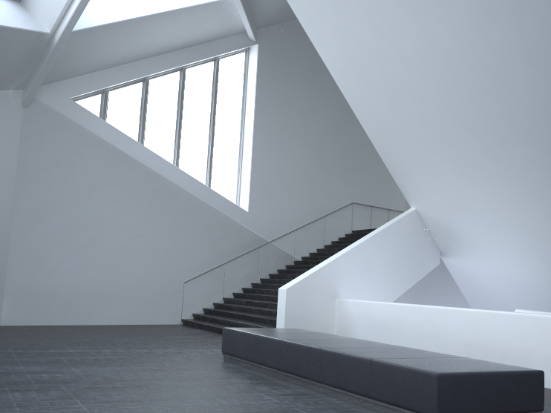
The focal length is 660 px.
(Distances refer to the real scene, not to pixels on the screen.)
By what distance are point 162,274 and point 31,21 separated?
8.00m

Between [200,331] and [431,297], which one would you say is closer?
[200,331]

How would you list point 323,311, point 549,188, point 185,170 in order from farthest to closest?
point 185,170
point 323,311
point 549,188

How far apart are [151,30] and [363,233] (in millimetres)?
10460

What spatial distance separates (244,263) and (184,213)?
2846 millimetres

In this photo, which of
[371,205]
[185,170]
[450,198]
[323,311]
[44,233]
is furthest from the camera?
[371,205]

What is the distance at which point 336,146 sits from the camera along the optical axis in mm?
25179

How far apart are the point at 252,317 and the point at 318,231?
767 centimetres

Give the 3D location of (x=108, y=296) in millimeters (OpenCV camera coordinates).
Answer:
(-4656, 2506, 18705)

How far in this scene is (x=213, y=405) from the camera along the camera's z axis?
7.32 m

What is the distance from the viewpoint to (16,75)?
644 inches

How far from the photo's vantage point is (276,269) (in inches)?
900

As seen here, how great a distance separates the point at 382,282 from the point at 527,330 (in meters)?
7.16

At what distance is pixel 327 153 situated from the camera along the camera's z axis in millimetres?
24855

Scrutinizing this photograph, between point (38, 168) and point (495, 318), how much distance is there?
12.3 metres

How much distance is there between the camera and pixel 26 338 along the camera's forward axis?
13876 mm

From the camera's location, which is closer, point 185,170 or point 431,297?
point 185,170

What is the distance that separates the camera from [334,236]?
24.9 m

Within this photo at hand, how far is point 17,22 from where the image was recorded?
48.3 feet

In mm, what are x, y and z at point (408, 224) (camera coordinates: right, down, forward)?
(3735, 503, 18367)

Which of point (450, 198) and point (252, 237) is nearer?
point (450, 198)

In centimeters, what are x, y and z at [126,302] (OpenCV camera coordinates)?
(-423, 275, 1906)

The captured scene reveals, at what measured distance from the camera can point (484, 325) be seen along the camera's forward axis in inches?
433
